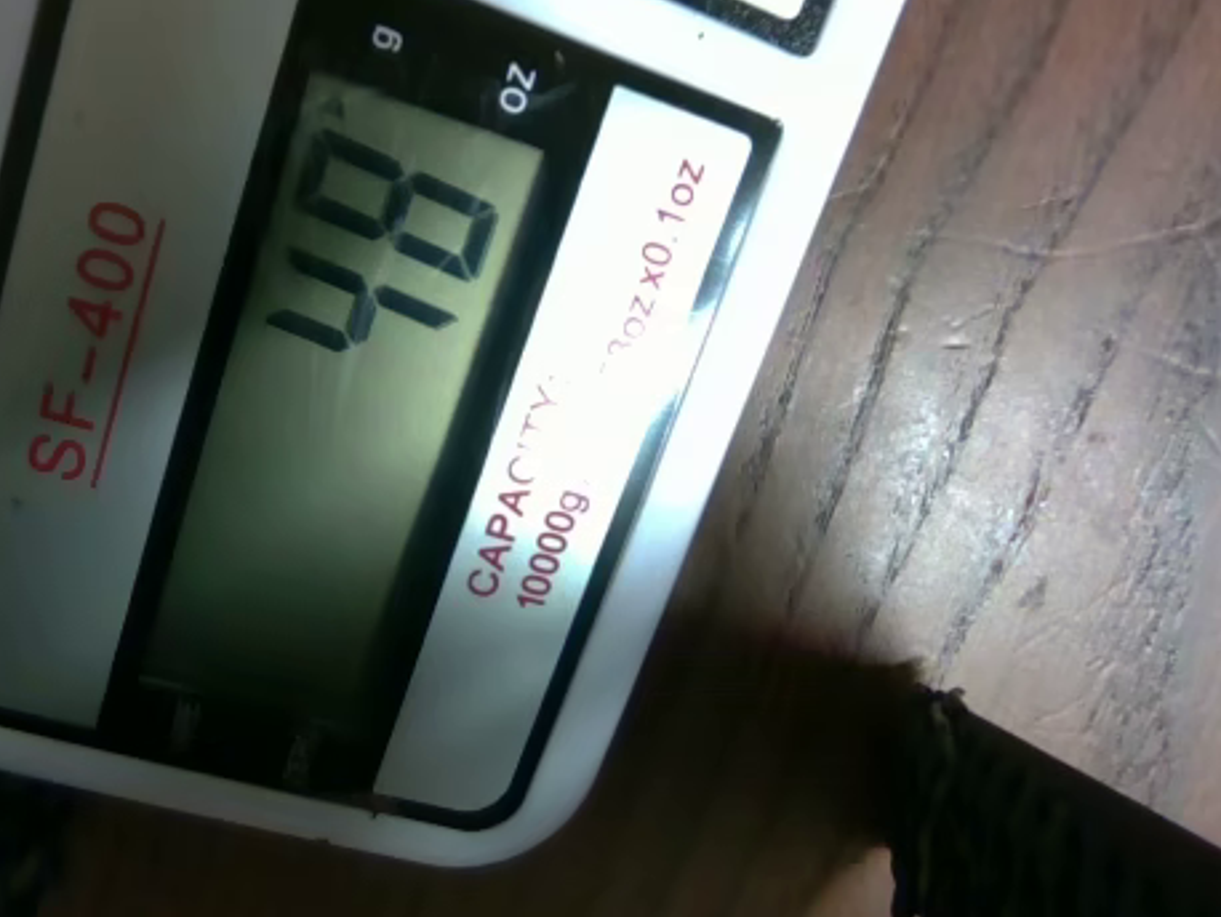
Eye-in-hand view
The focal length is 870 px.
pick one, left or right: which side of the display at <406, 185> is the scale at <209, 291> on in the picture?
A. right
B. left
B

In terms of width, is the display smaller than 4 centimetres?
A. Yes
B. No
A

